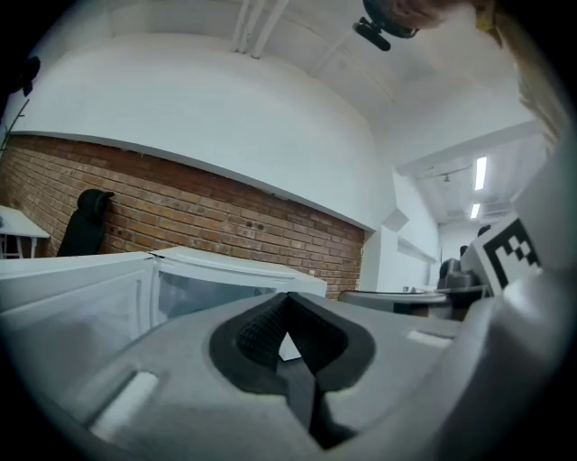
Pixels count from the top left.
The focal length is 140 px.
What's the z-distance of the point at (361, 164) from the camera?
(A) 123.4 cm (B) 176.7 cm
A
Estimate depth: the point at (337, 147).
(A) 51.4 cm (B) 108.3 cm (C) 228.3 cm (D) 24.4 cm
B
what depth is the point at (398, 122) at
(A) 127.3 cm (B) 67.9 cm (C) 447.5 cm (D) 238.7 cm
A
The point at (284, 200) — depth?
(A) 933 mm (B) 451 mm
A
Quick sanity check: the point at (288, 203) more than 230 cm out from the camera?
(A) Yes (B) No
B
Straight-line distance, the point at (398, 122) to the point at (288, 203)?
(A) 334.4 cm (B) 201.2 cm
B
